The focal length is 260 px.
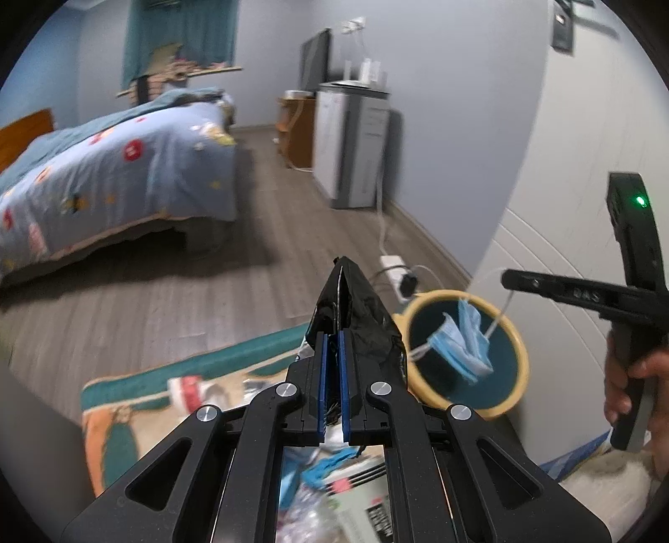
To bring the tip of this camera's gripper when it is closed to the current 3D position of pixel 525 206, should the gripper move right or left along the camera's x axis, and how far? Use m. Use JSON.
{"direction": "right", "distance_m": 0.414}

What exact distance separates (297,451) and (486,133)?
0.914m

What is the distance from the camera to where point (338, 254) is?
0.966m

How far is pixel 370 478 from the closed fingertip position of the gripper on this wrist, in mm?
193

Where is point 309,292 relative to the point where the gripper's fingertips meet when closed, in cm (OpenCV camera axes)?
(-8.2, 1.7, 67.4)

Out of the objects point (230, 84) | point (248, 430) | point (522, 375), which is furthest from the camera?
point (230, 84)

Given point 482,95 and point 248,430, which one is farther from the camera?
point 482,95

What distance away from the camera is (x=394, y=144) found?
109.8 cm

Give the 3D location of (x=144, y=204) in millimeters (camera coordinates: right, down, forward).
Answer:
(-621, -232, 645)

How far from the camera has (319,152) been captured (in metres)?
1.275

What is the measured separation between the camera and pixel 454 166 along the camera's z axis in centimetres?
78.9

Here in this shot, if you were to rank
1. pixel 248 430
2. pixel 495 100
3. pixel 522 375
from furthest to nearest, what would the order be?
pixel 495 100 > pixel 522 375 > pixel 248 430

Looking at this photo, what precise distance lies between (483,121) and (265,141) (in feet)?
7.356

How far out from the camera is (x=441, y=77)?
0.693 meters

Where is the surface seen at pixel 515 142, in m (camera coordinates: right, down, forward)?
(0.514, -0.380, 0.528)

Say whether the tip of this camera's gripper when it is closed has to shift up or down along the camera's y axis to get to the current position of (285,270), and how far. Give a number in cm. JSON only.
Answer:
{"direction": "up", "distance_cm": 5.2}

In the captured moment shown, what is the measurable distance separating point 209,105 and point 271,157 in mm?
1041

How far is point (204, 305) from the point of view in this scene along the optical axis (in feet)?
2.353

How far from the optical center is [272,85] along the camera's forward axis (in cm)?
244.9

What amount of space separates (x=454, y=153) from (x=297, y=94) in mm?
1144

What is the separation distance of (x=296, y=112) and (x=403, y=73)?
0.773m

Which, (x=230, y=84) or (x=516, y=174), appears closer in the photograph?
(x=516, y=174)

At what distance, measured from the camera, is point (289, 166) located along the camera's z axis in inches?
66.13

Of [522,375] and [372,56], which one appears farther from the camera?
[372,56]

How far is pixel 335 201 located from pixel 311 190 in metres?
0.259

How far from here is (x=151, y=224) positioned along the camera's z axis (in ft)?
2.335

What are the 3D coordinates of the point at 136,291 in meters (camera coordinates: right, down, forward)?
(-0.703, 0.057, 0.707)
